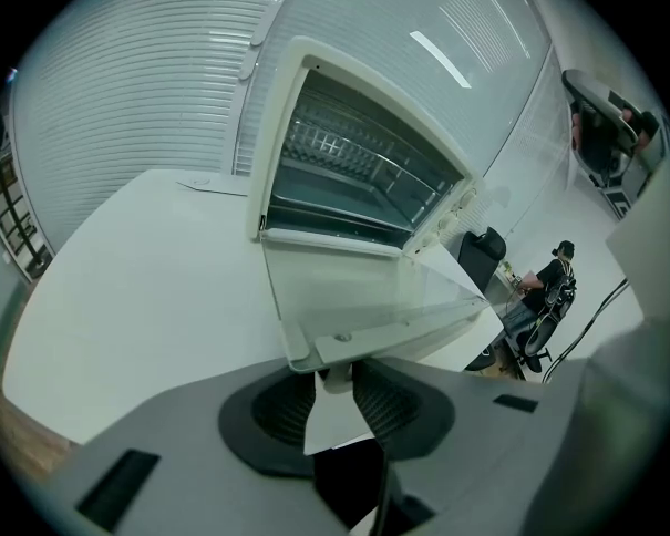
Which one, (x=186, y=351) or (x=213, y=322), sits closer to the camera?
(x=186, y=351)

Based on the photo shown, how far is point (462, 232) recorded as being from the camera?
964 mm

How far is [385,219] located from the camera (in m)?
0.34

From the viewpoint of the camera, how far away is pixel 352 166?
433 millimetres

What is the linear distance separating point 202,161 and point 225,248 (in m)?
0.37

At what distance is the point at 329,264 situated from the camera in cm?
25.9

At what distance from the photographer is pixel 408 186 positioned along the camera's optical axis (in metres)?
0.38

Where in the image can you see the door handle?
(402,327)

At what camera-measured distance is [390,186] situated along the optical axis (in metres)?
0.43

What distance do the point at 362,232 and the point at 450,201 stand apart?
0.663 feet

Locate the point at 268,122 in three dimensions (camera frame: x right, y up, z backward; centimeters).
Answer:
(-6.6, 15.0, -13.3)

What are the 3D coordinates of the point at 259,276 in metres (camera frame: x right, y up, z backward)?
(-0.108, -0.012, -0.228)

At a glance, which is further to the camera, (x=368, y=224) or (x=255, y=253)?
(x=368, y=224)

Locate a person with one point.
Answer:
(553,278)

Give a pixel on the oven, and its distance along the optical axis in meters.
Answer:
(352,157), 0.412 meters

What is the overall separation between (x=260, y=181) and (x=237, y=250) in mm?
118

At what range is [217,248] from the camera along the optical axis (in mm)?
228

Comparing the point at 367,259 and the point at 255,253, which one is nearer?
the point at 255,253

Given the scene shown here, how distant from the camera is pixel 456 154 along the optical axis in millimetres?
203

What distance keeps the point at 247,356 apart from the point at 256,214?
18.2cm
